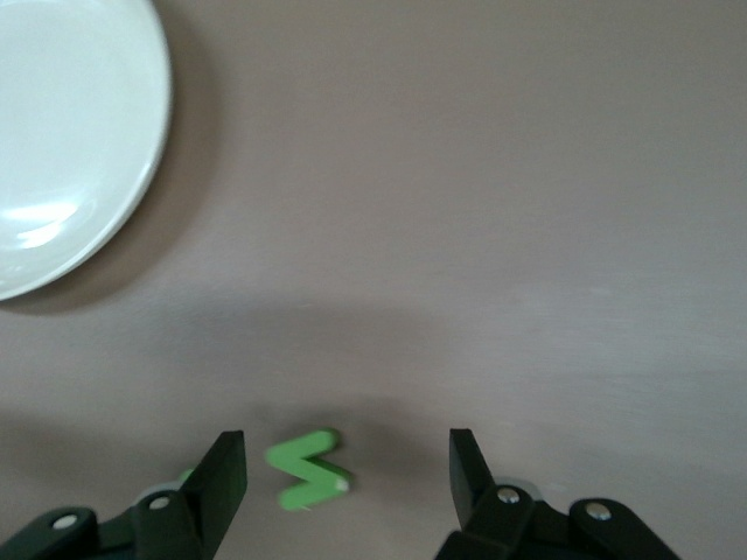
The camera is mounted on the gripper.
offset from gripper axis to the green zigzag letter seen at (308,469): left 20 millimetres; down 31 millimetres
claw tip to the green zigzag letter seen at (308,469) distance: 54 millimetres
